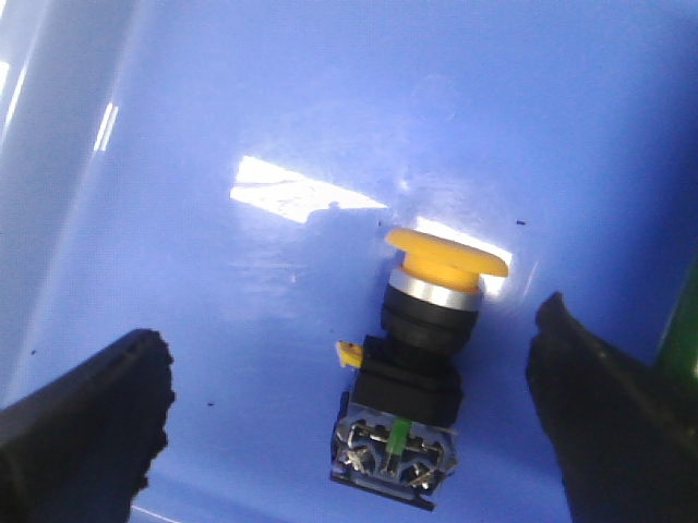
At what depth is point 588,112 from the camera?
184 mm

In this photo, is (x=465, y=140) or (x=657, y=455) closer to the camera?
(x=657, y=455)

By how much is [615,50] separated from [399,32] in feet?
0.241

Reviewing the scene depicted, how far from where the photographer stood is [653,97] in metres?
0.182

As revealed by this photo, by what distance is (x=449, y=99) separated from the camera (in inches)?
7.33

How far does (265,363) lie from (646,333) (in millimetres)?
130

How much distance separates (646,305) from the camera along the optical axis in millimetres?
182

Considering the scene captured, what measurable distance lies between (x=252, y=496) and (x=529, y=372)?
120mm

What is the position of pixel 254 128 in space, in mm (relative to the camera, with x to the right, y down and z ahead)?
(-34, -39, 189)

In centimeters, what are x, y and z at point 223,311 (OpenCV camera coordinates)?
(-4.5, 2.6, 19.0)

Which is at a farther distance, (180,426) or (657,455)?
(180,426)

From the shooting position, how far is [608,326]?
18.4cm

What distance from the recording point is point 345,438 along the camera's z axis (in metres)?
0.164

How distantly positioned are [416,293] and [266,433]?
7.9 centimetres

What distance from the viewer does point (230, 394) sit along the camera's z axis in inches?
7.50

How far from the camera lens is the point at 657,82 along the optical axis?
0.182 m

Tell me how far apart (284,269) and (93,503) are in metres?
0.109

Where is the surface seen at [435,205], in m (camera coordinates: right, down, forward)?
(0.030, -0.011, 0.187)

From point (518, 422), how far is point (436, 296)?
65 millimetres

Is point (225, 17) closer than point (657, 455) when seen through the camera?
No

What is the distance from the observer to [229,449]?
0.627 feet
